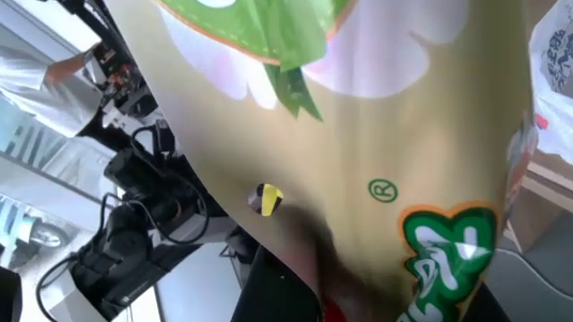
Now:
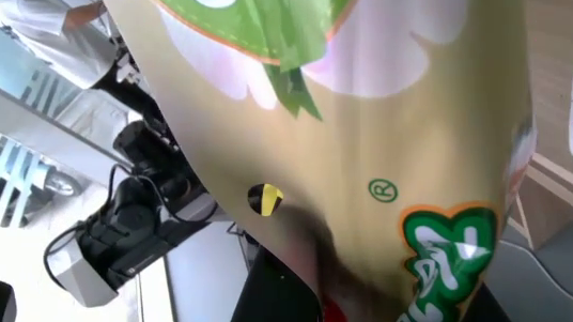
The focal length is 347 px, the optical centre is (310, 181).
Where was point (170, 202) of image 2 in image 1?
[162, 225]
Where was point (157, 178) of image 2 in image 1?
[148, 202]
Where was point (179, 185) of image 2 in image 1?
[169, 208]
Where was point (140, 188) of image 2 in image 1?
[132, 214]
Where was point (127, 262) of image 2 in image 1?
[121, 291]
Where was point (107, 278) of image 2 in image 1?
[101, 309]
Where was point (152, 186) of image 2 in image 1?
[143, 210]
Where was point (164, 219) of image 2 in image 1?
[156, 244]
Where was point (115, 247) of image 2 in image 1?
[108, 277]
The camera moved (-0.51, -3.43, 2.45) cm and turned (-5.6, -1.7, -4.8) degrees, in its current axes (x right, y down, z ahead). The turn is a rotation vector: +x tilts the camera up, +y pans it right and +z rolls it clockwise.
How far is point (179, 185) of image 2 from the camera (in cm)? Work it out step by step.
Same point in image 1: (169, 208)
Lens distortion: small
Without the rotation = (169, 208) rotated by (5.6, 1.7, 4.8) degrees = (181, 163)
Shift in y = 163 - 185 = -22 px
Pixels from centre = 163 - 181 = -18 px
Depth = (focal length * move down - pixels from centre * move ahead) / shift = (347 * (-3.43) - (-18) * 2.45) / (-22) = (-1190.21 - (-44.1)) / (-22) = -1146.11 / (-22) = 52.1 cm
